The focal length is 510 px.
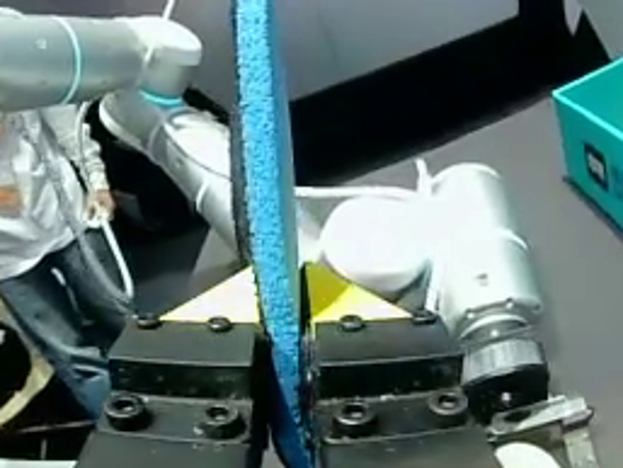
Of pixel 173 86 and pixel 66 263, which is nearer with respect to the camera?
pixel 173 86

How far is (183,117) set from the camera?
627 millimetres

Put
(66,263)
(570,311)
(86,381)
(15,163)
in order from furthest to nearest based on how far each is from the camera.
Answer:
(86,381), (66,263), (15,163), (570,311)

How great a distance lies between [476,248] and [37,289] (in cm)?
111.7

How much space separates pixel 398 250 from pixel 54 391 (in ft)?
5.221

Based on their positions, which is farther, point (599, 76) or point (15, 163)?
point (15, 163)

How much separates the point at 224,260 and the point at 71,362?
70.2 cm

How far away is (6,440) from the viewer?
143.2cm

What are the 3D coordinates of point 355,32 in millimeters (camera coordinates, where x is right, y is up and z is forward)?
(230, 1018, 2476)

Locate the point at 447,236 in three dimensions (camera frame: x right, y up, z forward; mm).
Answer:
(127, -6, 478)

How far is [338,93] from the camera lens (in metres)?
2.667

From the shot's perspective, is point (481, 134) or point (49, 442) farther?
point (49, 442)

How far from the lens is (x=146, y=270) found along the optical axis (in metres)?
2.685

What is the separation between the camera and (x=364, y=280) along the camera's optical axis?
459mm

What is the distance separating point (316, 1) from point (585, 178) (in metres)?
2.093

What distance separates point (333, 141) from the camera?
9.289 ft

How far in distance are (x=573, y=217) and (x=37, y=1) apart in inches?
111.54

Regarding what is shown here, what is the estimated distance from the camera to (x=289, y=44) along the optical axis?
8.210 ft

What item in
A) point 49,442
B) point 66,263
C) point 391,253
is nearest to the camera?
point 391,253

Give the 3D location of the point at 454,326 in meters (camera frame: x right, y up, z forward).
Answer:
(0.121, -0.084, 0.430)

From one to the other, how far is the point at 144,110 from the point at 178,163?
3.50 inches

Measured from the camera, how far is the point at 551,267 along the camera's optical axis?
1.904 ft

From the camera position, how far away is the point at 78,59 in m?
0.475
